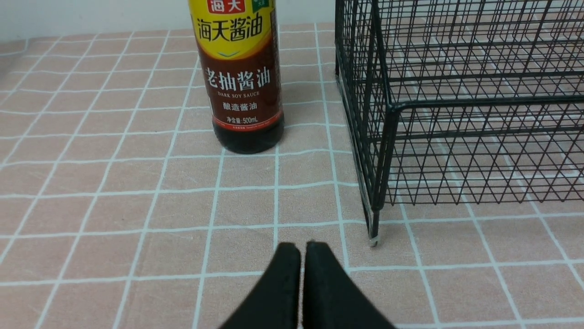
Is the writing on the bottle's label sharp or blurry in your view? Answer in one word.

Sharp

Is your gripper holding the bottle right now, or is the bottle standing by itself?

Standing by itself

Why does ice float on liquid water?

Ice floats because water expands as it freezes, making it less dense than liquid water.

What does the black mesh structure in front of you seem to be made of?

Metal wire

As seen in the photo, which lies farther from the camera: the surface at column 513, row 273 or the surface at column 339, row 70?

surface at column 339, row 70

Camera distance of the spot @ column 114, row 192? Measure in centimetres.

33.8

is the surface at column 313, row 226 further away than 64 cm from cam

no

